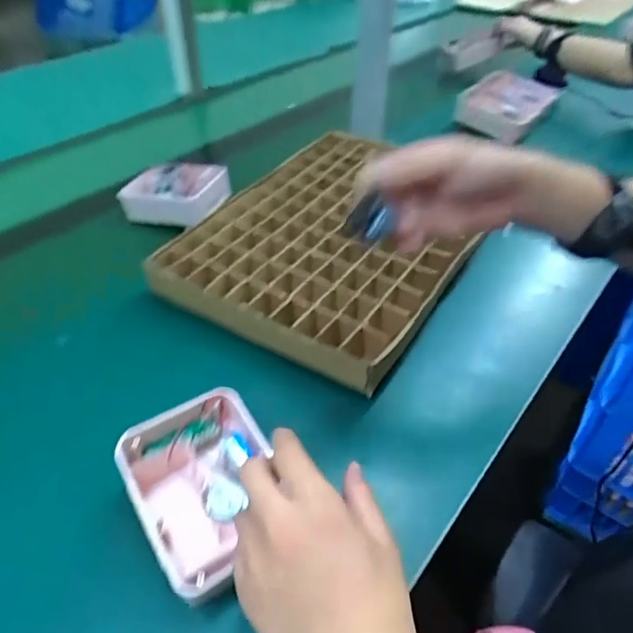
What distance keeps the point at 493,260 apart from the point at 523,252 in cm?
3.9

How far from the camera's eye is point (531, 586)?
0.579 m

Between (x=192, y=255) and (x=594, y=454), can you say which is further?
(x=594, y=454)

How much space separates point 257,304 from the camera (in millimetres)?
508

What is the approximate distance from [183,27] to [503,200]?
2.863 feet

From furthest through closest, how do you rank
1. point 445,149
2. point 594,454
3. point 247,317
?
point 594,454, point 247,317, point 445,149

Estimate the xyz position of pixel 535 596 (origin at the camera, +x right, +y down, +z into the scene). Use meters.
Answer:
(0.244, 0.312, 0.551)

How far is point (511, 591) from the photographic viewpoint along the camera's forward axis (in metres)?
0.585

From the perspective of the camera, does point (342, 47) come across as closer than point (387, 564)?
No

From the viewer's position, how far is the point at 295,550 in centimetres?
25.7

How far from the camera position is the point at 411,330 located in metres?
0.499

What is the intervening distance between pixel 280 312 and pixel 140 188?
323 millimetres

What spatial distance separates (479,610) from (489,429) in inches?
8.66

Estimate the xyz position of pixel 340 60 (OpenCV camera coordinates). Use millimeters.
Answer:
(75, -807, 1583)

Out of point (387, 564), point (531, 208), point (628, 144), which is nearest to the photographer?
point (387, 564)

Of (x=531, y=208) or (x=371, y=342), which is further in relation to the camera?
(x=371, y=342)

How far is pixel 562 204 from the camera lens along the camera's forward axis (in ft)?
1.357

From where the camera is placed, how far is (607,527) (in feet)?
2.179

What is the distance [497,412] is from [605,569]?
0.248m

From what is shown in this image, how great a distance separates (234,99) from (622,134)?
0.851 m

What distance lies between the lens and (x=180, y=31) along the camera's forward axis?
3.254ft

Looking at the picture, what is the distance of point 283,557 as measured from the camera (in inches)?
10.14

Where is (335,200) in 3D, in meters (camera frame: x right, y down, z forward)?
(0.026, -0.154, 0.664)
